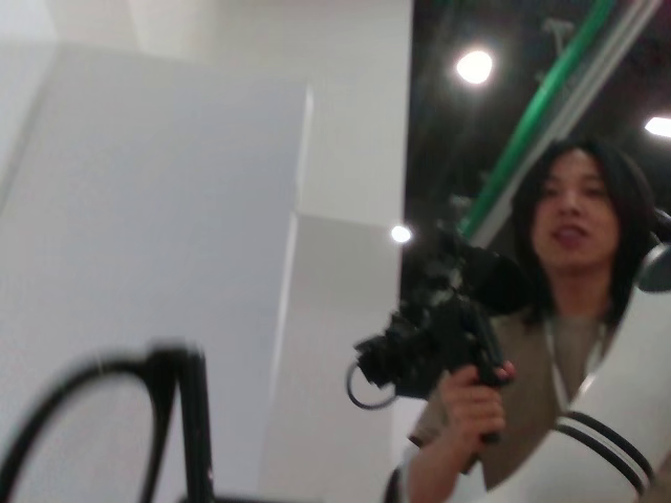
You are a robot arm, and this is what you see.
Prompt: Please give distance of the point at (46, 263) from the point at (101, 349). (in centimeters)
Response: 12.8cm

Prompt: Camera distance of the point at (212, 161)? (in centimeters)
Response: 85.5cm

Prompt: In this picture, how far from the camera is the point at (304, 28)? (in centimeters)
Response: 214.6cm

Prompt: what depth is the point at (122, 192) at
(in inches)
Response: 32.2in

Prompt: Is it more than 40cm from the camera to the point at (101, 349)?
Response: yes

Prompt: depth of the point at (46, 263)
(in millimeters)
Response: 766mm

